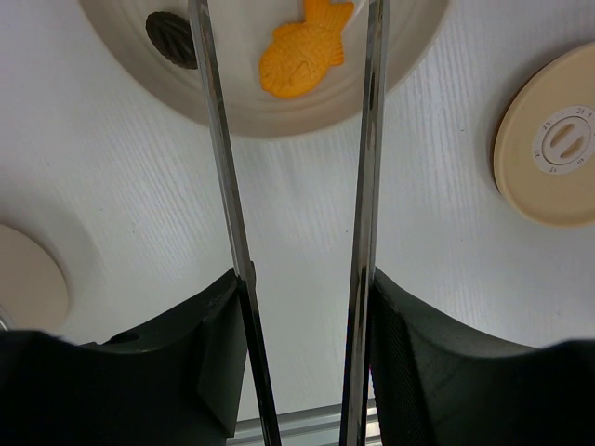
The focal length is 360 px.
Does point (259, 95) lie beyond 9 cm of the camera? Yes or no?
Yes

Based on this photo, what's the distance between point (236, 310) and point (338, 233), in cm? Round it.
~16 cm

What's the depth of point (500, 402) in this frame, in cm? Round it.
~5 cm

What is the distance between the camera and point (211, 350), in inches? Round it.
~3 in

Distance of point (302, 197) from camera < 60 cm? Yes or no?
Yes

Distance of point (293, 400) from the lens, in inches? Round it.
~13 in

